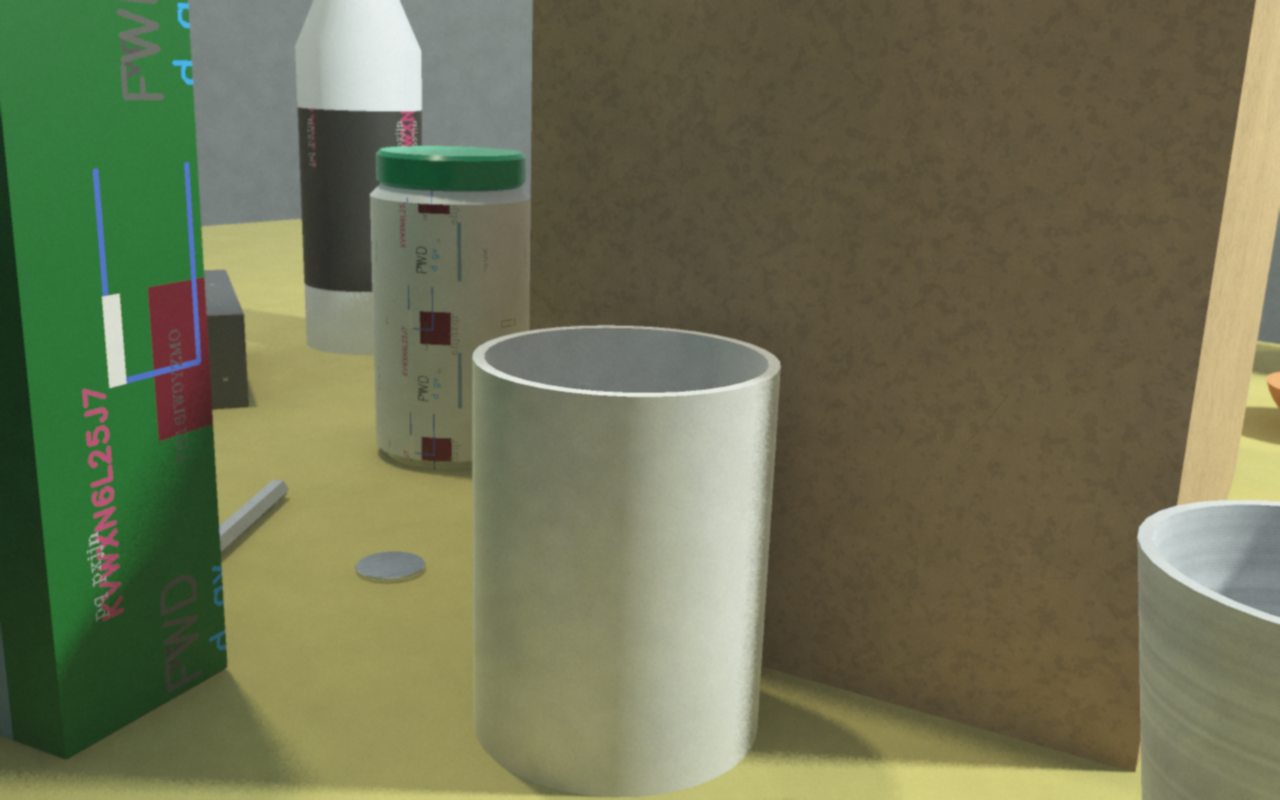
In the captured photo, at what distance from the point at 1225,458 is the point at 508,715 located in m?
0.32

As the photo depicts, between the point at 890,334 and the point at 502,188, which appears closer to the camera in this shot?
the point at 890,334

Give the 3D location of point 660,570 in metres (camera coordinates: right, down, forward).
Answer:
(0.005, 0.041, 0.297)

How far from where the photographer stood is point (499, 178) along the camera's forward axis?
1.744 ft

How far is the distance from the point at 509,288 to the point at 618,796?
11.12 inches

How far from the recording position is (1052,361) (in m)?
0.32

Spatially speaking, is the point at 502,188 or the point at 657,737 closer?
the point at 657,737

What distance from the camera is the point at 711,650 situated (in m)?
0.31

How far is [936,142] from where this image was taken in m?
0.32

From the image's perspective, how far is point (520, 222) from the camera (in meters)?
0.54

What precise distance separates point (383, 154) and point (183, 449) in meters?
0.23

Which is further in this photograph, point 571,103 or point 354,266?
point 354,266

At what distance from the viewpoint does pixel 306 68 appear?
0.74m

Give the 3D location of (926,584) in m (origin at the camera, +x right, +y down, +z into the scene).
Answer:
(0.082, 0.053, 0.350)

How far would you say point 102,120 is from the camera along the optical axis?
301 millimetres

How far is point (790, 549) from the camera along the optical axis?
0.37 meters

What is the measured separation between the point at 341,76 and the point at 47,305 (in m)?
0.47
